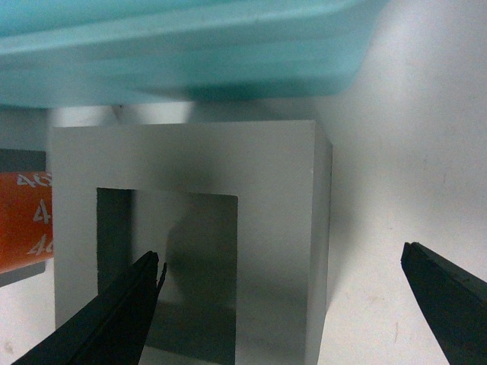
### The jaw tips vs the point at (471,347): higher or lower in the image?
The jaw tips are higher in the image.

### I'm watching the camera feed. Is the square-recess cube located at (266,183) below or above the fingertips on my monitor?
The square-recess cube located at (266,183) appears above the fingertips in the picture.

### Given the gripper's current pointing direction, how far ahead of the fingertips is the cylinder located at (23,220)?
I'd say 32 millimetres.

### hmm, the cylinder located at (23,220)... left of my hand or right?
Left, I think.

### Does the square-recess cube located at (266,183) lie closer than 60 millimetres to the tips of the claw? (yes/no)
yes

